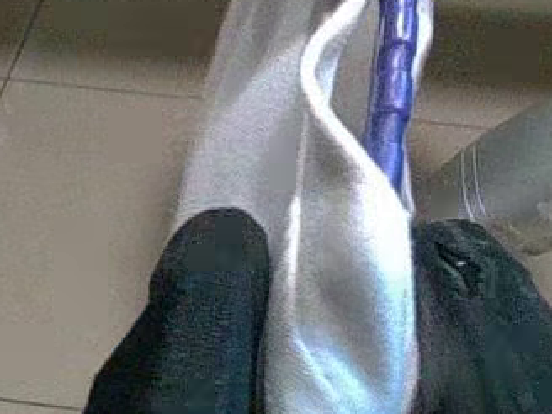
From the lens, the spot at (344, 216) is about 7 centimeters away.
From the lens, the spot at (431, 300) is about 7 centimeters away.
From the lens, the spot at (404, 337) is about 7 centimeters away.
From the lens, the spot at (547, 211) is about 45 centimeters away.
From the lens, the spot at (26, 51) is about 122 centimeters away.
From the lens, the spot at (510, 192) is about 47 centimeters away.
